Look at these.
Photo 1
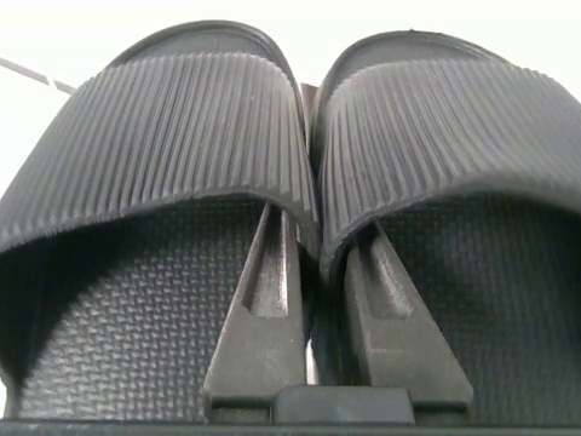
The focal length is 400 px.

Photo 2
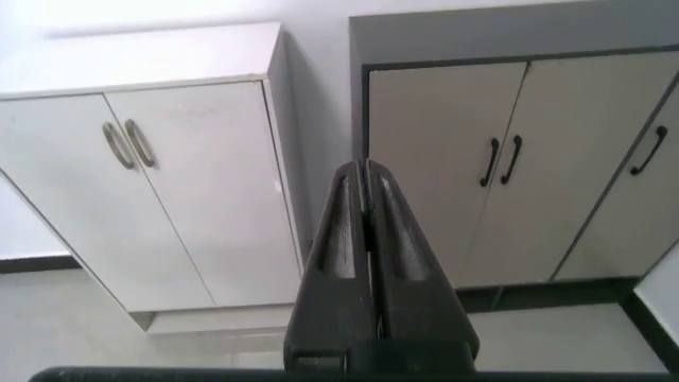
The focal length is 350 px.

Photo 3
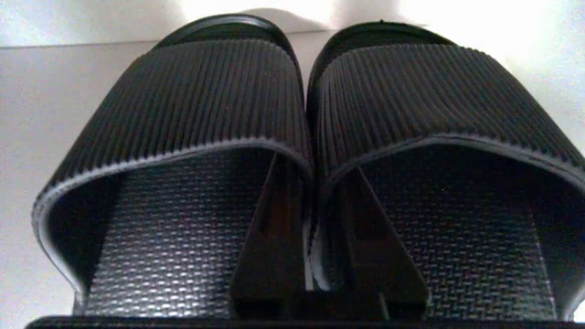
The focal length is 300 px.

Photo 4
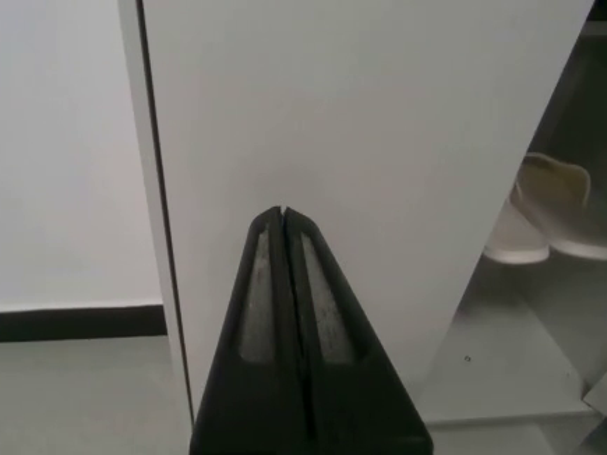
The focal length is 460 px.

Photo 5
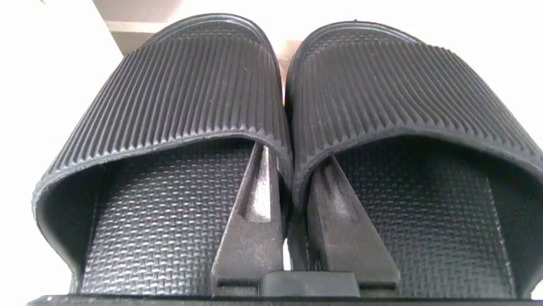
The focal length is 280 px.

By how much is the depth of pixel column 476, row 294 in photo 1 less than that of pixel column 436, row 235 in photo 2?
84.0 cm
